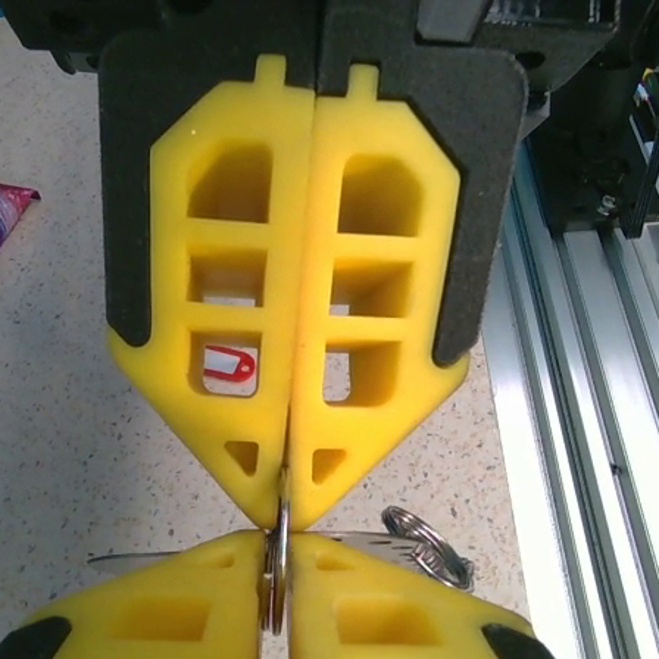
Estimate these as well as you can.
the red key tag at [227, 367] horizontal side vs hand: left
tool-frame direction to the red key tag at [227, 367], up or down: down
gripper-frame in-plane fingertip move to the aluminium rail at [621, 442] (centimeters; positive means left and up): [-19.0, -11.3]
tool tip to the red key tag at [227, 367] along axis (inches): 10.1
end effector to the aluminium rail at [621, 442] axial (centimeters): 19.2
